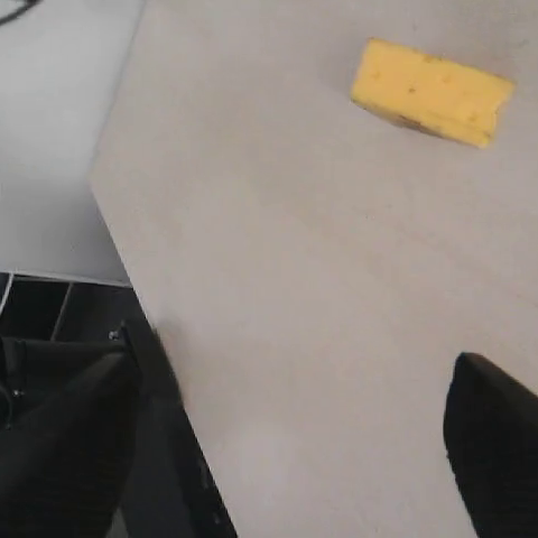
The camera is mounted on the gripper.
Input: How far forward until the jaws are level with the yellow sponge? Report lengths in m. Roughly is fine.
Output: 0.17m
Input: quick check: the yellow sponge left or right of the tool tip
Output: right
Input: Is the yellow sponge higher or lower than the gripper's aim point in the wrist camera, and by what distance? Report lengths in m. Roughly is fine.
Output: 0.05m up
